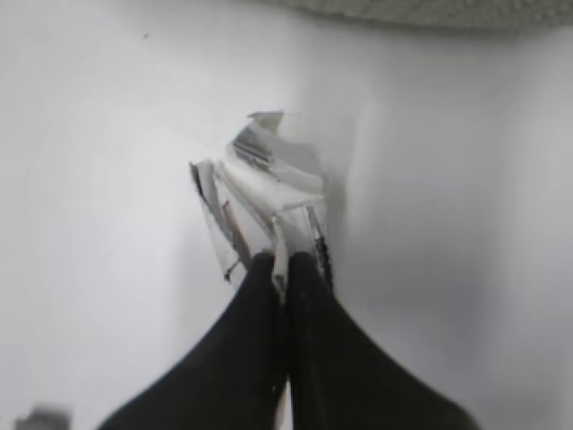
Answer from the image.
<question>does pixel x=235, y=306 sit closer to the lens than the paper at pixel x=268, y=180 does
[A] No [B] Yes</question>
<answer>B</answer>
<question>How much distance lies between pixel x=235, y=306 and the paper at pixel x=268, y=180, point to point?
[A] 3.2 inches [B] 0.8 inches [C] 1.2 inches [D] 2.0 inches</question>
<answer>D</answer>
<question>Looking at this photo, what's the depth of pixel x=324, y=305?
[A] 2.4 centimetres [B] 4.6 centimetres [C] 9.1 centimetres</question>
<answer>C</answer>
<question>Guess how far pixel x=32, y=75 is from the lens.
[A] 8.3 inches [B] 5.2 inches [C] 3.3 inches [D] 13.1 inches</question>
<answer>B</answer>
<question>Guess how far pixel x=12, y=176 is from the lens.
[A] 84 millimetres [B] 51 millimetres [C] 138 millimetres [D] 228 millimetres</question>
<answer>C</answer>
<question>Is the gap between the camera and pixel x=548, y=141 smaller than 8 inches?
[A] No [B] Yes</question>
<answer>B</answer>
